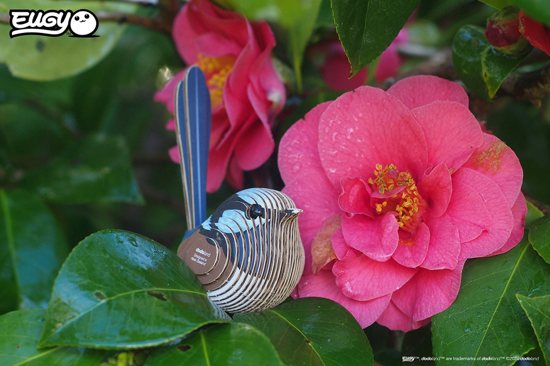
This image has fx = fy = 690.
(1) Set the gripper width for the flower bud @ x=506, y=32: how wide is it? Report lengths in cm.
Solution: 1.7 centimeters
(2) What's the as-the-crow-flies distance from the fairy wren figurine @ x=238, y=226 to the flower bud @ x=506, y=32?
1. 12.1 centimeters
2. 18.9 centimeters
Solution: 1
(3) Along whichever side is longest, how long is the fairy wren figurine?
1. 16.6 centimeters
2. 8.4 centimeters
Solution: 2
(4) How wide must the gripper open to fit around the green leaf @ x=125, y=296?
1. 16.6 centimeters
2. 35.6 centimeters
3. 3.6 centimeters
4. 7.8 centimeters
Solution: 3
